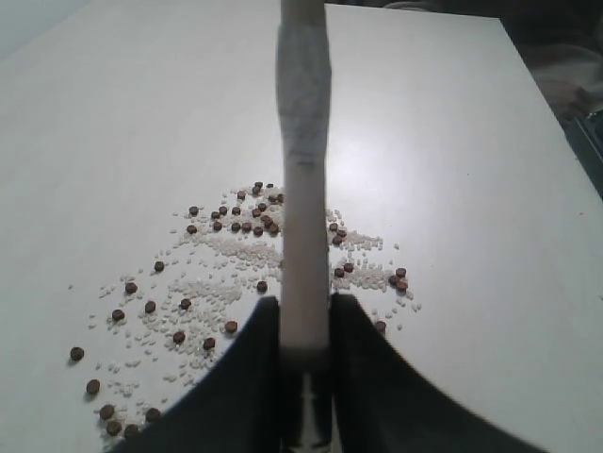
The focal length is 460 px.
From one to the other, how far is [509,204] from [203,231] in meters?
0.269

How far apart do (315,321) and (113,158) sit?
40.4cm

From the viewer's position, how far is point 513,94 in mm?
588

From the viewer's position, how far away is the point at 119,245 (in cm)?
36.1

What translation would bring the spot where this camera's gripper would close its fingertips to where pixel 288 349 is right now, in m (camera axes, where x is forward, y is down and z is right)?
(-0.024, -0.002, -0.004)

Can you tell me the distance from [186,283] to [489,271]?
22.7 cm

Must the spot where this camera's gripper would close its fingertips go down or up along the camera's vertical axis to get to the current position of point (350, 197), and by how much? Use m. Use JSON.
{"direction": "up", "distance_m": 0.039}

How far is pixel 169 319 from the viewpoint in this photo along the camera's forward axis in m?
0.310

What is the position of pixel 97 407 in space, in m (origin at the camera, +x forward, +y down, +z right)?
(0.264, 0.114, -0.114)

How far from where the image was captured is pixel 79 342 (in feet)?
0.970

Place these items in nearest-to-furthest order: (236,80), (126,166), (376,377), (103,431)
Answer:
(376,377) < (103,431) < (126,166) < (236,80)

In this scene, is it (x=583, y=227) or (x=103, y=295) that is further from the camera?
(x=583, y=227)

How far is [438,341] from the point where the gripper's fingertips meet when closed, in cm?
21.3

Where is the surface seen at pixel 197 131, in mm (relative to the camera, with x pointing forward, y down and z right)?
(493, -78, -109)

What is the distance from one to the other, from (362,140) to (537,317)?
0.244m

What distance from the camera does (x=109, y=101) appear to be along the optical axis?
0.538 m

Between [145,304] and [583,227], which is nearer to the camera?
[145,304]

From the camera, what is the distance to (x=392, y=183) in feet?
1.430

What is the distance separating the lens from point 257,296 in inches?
12.87

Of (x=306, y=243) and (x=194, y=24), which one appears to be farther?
(x=194, y=24)

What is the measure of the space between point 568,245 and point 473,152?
140 mm

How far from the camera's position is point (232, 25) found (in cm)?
74.8

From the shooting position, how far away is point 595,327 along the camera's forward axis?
1.046ft

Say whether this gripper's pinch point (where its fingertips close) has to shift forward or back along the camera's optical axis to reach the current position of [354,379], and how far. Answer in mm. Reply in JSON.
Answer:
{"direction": "back", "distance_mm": 42}

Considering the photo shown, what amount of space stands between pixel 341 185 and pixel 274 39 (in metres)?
0.371

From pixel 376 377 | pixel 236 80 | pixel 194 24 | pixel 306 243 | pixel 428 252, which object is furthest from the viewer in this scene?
pixel 194 24

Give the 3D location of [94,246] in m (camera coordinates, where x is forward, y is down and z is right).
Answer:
(0.359, 0.032, -0.158)
